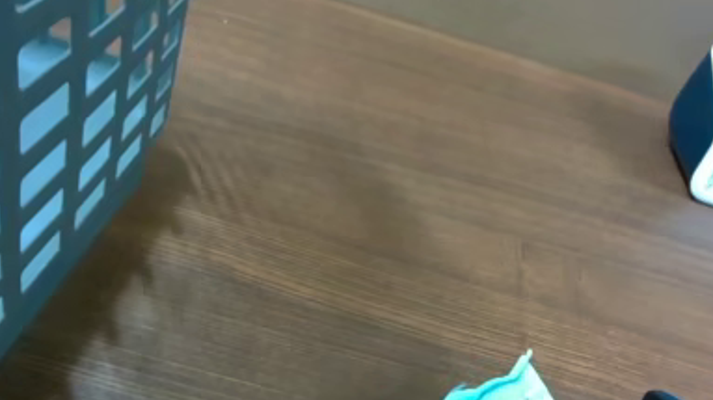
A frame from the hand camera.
the surface at [162, 12]-to-surface at [693, 386] depth gap = 7.5 centimeters.
estimated 3D distance, the surface at [218, 296] to the surface at [693, 386] = 25.3 centimeters.
Euclidean the surface at [162, 12]–the surface at [347, 38] = 30.5 centimeters.
lens-to-surface at [75, 40] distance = 17.7 centimeters.
closer to camera (the surface at [218, 296] vs the surface at [565, 10]) = The surface at [218, 296].
farther of the surface at [123, 43] and the surface at [347, 38] = The surface at [347, 38].
